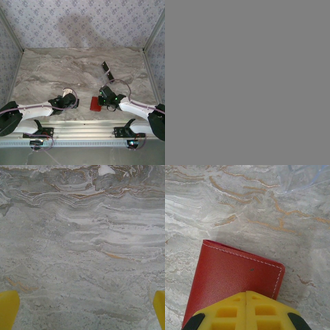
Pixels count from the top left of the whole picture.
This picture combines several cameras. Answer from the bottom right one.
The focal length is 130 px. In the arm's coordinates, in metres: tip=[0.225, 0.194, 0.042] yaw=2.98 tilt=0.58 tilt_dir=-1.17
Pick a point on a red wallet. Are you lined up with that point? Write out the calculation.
Red wallet: at (233, 278)
Going straight down, the gripper lands at: (256, 287)
Error right in the image ≈ -0.012 m
Error up in the image ≈ 0.012 m
Image right, in the arm's axes = (cos(yaw), sin(yaw)) = (cos(2.98), sin(2.98)) = (-0.987, 0.161)
Image up, in the arm's axes = (-sin(yaw), cos(yaw)) = (-0.161, -0.987)
Move = error right · image right + error up · image up = -0.012 · (-0.987, 0.161) + 0.012 · (-0.161, -0.987) = (0.010, -0.014) m
Target = tip + move = (0.225, 0.194) + (0.010, -0.014) = (0.235, 0.180) m
Length of the move = √(0.010² + (-0.014)²) = 0.017 m
Lined up (within 0.02 m)? 0.017 < 0.02, so yes
